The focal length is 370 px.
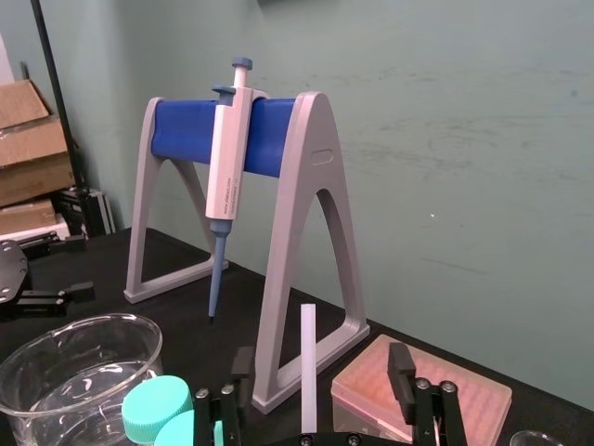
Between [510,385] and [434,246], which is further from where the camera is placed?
[434,246]

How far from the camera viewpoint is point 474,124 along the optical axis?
57.4cm

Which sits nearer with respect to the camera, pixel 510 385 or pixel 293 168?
pixel 293 168

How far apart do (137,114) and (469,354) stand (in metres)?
1.21

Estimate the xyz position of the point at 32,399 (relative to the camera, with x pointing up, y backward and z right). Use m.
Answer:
(-0.110, -0.235, -0.174)

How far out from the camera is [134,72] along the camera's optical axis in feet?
3.89

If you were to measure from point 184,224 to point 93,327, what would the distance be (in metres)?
1.03

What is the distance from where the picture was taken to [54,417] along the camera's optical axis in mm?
191

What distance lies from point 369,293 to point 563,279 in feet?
1.18

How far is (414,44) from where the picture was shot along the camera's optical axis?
599 mm

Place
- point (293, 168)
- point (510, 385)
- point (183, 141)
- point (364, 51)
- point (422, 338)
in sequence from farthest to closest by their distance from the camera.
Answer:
1. point (422, 338)
2. point (364, 51)
3. point (183, 141)
4. point (510, 385)
5. point (293, 168)

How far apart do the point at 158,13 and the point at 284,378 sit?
3.511ft

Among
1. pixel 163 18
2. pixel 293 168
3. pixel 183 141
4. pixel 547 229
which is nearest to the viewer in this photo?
pixel 293 168

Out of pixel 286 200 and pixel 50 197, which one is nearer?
pixel 286 200

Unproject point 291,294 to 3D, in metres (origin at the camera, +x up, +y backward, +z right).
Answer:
(-0.094, -0.526, -0.013)

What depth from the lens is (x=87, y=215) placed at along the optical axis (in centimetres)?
108.1

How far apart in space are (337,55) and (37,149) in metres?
1.39

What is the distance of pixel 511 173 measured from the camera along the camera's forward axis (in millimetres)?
558

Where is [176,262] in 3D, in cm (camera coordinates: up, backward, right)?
(-5.9, -64.0, -21.7)

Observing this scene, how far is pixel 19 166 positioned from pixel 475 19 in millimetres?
1682

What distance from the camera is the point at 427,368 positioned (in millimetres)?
307

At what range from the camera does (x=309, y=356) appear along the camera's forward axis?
17.0cm

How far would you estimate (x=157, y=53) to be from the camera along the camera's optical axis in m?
1.07
